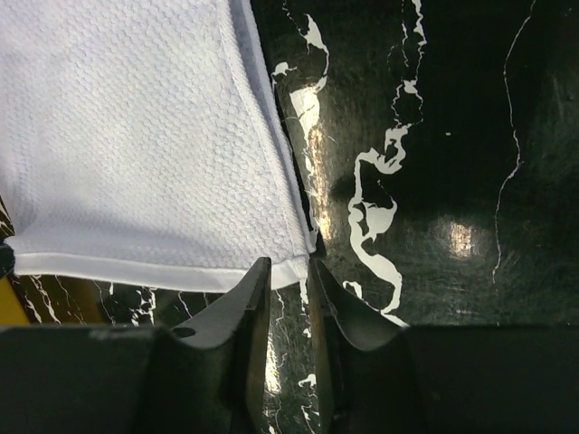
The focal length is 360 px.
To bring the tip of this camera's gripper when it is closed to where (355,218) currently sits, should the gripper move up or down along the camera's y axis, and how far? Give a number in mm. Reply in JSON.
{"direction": "up", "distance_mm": 21}

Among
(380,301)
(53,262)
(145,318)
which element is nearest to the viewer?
(380,301)

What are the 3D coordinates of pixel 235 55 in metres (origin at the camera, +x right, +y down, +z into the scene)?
(-0.024, -0.070, 0.150)

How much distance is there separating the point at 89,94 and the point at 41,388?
216mm

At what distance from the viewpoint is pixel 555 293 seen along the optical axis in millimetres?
150

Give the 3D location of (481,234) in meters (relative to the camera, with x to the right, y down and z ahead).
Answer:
(0.082, 0.006, 0.153)

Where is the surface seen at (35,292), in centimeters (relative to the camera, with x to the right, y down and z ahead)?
(-25.9, 7.2, 35.3)

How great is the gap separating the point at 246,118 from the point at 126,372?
5.71 inches

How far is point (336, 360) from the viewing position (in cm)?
8.0

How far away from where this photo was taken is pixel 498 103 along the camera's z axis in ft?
0.427

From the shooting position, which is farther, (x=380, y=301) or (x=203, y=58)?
(x=380, y=301)

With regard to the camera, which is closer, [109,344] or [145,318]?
[109,344]

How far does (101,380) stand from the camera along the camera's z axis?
32mm

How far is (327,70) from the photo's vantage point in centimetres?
15.0

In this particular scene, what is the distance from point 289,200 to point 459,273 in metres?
0.087

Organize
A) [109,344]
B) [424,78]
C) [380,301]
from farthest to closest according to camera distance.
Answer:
[380,301], [424,78], [109,344]

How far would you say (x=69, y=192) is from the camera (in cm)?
24.6

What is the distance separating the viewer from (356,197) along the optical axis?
0.169 meters

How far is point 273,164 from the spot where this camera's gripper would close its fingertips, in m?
0.051

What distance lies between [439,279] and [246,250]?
10.1cm

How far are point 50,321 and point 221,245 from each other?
28.3cm

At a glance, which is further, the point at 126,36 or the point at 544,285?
the point at 126,36

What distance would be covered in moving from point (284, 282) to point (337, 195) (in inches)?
2.31

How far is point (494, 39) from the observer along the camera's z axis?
123 millimetres

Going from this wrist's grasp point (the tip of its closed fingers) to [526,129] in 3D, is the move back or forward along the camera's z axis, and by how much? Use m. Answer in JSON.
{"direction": "back", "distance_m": 0.019}

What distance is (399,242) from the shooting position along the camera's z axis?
0.170m

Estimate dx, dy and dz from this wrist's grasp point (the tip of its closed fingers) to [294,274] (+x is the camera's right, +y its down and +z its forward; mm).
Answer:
(3, 10, 43)
